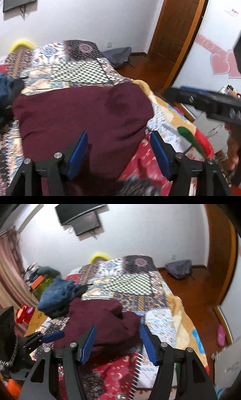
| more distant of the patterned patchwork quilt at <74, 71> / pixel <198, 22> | pixel <198, 22> |
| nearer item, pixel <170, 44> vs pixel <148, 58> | pixel <170, 44> |
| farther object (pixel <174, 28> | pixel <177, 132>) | pixel <174, 28> |
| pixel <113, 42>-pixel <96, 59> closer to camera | pixel <96, 59> |
